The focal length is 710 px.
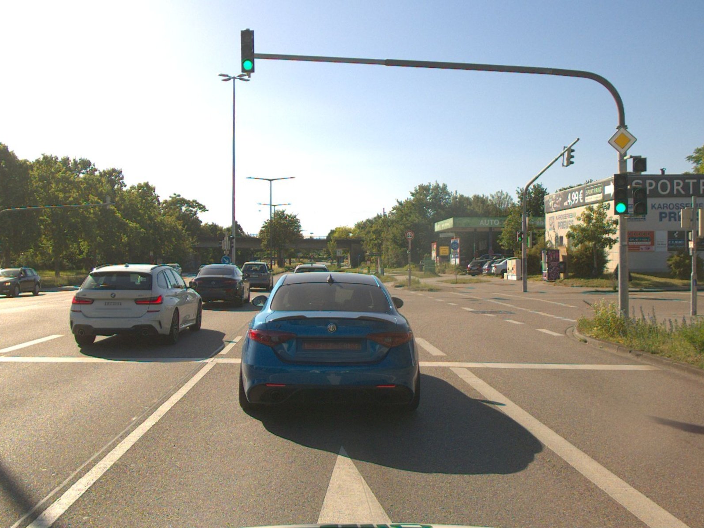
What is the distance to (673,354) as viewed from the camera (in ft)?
38.2

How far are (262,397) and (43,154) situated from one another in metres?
73.0

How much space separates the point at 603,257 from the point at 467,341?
33592 millimetres

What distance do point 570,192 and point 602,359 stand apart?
4530 centimetres

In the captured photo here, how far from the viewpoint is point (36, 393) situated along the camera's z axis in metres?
8.25

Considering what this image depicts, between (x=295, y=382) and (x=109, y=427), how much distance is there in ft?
6.21

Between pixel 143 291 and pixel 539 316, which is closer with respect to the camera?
pixel 143 291

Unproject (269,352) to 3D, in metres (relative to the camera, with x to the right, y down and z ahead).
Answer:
(-0.75, 0.76, 6.44)

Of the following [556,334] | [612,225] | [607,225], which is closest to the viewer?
[556,334]

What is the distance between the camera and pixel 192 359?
1114cm

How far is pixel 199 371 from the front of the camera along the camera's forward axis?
1004 cm

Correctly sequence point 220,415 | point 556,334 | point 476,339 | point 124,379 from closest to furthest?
1. point 220,415
2. point 124,379
3. point 476,339
4. point 556,334

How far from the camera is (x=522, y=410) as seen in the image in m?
7.66

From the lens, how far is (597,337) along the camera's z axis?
568 inches

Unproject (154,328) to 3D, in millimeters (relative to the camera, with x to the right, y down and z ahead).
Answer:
(-3367, 1041, 12048)

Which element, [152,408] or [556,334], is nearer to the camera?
[152,408]

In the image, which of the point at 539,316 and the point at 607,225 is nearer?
the point at 539,316

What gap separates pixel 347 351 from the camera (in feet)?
21.1

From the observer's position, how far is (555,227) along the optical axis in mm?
58572

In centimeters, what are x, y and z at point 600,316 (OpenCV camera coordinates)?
(516, 104, 1483)

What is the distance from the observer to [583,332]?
1561 centimetres

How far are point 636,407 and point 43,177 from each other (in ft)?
236

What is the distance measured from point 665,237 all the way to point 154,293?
41.3 meters
